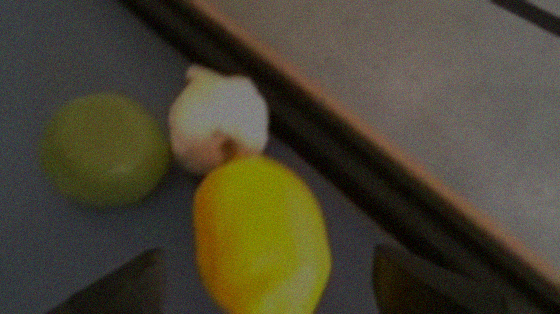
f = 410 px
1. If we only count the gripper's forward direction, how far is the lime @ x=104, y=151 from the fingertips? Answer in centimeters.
Around 6.5 centimeters forward.
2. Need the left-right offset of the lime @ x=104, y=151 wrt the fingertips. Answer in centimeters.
Probably 6.0 centimeters left.
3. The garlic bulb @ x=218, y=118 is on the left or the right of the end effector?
Looks like left.
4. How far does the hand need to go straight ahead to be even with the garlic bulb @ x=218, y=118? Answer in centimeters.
Roughly 6.8 centimeters.
